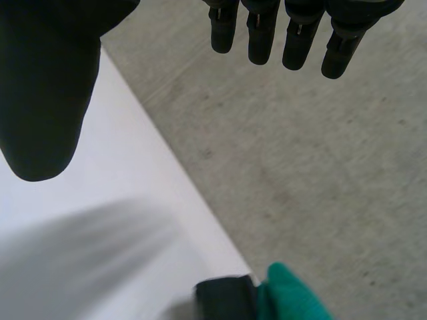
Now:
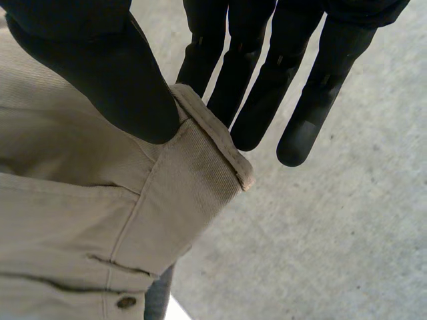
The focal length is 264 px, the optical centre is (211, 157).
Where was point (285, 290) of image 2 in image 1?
[368, 249]
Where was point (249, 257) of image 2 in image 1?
[327, 204]
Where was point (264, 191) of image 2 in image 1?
[357, 126]
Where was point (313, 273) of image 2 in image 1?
[409, 234]
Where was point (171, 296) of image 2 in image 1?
[227, 236]
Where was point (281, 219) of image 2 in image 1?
[375, 162]
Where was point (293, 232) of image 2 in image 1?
[389, 180]
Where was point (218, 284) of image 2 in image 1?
[283, 230]
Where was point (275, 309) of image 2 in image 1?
[350, 268]
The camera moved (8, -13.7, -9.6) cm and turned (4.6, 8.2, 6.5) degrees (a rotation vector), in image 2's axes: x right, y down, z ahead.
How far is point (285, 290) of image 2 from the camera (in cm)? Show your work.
In image 1: (368, 249)
Lens distortion: small
Without the rotation = (368, 249) rotated by (-4.6, -8.2, -6.5) degrees = (334, 250)
Disparity in x = 334 - 285 = 49 px
Pixels from centre = 334 - 211 = 123 px
Depth = (focal length * move right - pixels from centre * move ahead) / disparity = (264 * 8 - 123 * (-9.6)) / 49 = (2112 - (-1180.8)) / 49 = 3292.8 / 49 = 67.2 cm
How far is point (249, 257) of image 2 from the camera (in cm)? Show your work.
In image 1: (327, 204)
Lens distortion: small
Without the rotation = (327, 204) rotated by (-4.6, -8.2, -6.5) degrees = (291, 212)
Disparity in y = 212 - 257 = -45 px
Pixels from centre = 212 - 157 = 55 px
Depth = (focal length * move down - pixels from centre * move ahead) / disparity = (264 * (-13.7) - 55 * (-9.6)) / (-45) = (-3616.8 - (-528)) / (-45) = -3088.8 / (-45) = 68.6 cm
